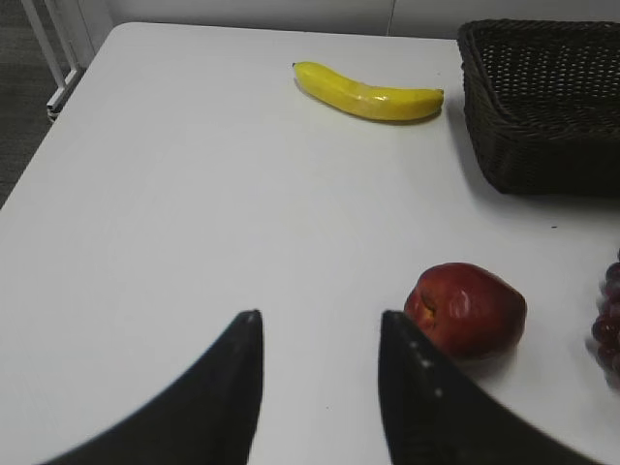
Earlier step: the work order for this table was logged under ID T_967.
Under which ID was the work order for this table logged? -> The work order was logged under ID T_967.
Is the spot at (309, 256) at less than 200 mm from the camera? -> nope
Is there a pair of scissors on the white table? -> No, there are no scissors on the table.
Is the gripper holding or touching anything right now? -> No, the gripper's fingers are open and not holding anything.
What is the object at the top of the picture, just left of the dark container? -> A yellow banana
